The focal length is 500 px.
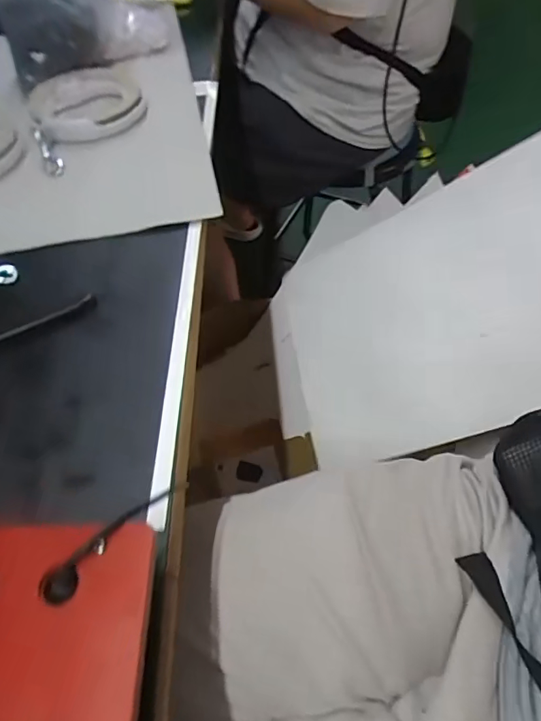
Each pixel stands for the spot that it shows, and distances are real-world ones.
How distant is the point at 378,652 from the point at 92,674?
215 mm

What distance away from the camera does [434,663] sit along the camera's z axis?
340 mm

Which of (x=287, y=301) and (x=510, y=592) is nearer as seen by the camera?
(x=510, y=592)

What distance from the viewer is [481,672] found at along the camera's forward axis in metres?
0.315

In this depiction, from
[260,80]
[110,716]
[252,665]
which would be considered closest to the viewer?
[110,716]

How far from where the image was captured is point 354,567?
0.365m

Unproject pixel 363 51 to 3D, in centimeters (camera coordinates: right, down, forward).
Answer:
(14.9, -49.4, 79.0)

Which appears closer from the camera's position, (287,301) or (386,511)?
(386,511)

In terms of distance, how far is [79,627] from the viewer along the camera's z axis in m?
0.222

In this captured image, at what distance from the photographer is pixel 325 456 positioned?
77.6cm

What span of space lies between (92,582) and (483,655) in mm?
252

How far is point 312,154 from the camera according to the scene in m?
0.893

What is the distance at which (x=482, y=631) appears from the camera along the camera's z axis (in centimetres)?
32.6

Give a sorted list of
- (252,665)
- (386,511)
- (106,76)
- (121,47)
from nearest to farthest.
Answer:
(252,665) → (386,511) → (106,76) → (121,47)

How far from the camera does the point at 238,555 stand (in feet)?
1.210

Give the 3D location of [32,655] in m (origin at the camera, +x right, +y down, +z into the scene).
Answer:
(-0.103, 0.128, 0.215)

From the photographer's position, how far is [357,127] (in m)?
0.875

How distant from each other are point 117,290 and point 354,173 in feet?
2.306

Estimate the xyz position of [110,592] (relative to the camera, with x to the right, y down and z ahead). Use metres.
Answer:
(-0.074, 0.108, 0.229)

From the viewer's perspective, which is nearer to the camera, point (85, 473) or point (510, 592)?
point (85, 473)

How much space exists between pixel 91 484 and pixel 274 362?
27.51 inches

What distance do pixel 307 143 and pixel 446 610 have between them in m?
0.776

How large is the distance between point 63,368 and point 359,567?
10.23 inches
